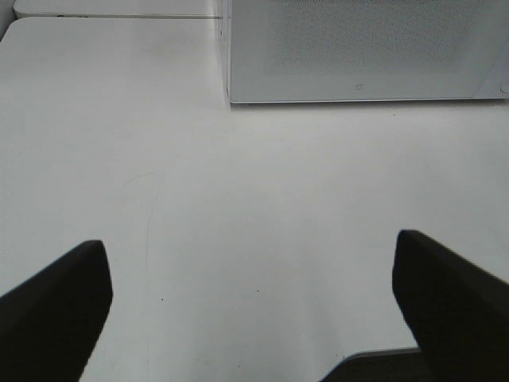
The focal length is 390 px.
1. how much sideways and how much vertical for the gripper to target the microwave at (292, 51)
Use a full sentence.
The sideways and vertical offset from the gripper's axis to the microwave at (292, 51) is 2.1 in to the right and 1.6 in up.
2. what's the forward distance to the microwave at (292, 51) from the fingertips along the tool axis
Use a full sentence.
The remaining forward travel before the fingers are even with the microwave at (292, 51) is 16.1 in.
